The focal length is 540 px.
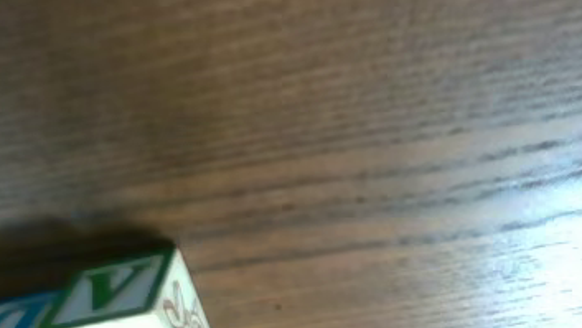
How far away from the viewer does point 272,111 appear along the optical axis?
12.7 cm

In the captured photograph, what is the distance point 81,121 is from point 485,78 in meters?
0.095

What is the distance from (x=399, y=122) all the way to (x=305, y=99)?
23mm

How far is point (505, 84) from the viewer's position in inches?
4.93

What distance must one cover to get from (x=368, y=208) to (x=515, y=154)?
0.038m

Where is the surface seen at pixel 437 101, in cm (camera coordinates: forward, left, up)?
(12.7, -3.4, 1.4)

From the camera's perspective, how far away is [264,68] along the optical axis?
0.124m

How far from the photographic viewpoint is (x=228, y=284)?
0.473 ft

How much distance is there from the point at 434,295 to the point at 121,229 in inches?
3.38

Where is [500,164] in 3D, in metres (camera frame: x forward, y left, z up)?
(0.132, -0.051, 0.000)

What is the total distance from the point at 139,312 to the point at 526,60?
0.103 metres

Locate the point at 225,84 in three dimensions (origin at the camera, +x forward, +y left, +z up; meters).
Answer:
(0.125, 0.015, 0.018)

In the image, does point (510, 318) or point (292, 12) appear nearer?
point (292, 12)

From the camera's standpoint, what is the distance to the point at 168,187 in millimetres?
134

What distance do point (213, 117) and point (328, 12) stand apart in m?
0.036

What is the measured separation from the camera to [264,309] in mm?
147

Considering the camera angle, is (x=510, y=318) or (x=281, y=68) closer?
(x=281, y=68)

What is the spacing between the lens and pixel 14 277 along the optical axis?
143 millimetres

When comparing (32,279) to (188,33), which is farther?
(32,279)

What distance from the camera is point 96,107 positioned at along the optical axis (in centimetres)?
12.7

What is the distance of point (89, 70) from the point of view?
12.4cm
